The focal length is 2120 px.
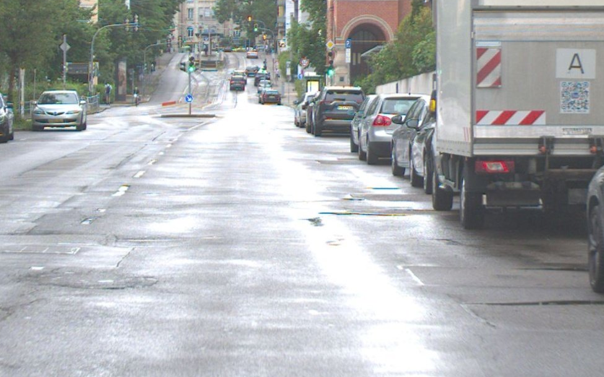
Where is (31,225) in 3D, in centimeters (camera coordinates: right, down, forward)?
(-284, 38, 2227)

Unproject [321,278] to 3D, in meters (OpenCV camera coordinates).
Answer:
(0.15, 0.70, 16.50)

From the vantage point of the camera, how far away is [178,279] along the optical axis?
53.8 feet

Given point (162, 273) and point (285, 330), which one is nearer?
point (285, 330)

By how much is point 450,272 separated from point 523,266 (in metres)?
1.26

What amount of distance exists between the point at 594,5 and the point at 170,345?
1018 centimetres

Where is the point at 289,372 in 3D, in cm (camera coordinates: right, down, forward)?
(-7, 97, 1131)

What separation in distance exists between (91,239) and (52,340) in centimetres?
758

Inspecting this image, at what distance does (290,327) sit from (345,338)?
60 centimetres

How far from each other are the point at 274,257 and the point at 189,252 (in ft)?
3.70

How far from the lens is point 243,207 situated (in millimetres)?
25712

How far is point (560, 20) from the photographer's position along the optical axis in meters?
21.5

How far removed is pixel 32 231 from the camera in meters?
21.0

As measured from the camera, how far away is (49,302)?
47.8 ft

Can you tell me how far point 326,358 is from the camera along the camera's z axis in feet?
39.4

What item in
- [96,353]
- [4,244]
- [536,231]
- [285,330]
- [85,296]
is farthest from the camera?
[536,231]

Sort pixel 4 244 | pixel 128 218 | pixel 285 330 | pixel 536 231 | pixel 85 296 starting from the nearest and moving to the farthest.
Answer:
pixel 285 330 → pixel 85 296 → pixel 4 244 → pixel 536 231 → pixel 128 218

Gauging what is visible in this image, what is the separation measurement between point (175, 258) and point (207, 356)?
6408mm

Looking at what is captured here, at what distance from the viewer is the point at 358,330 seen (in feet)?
43.7

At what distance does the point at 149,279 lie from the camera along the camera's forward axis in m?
16.5

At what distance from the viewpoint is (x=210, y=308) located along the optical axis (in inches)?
562

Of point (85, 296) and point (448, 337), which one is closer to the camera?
point (448, 337)

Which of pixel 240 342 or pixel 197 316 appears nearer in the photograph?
pixel 240 342
